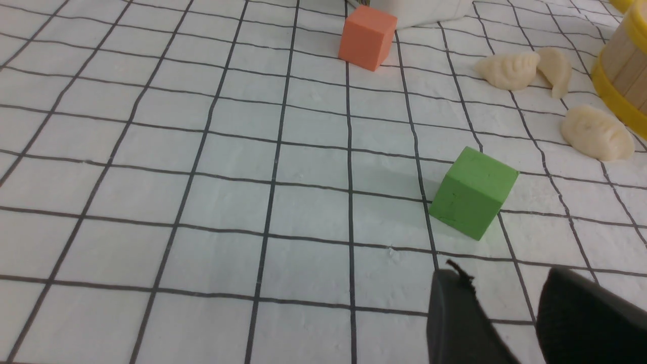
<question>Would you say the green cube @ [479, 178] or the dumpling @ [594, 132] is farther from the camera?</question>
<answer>The dumpling</answer>
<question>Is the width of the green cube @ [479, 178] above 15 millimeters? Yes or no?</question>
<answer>Yes</answer>
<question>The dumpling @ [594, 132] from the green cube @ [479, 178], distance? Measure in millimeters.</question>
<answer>154 millimeters</answer>
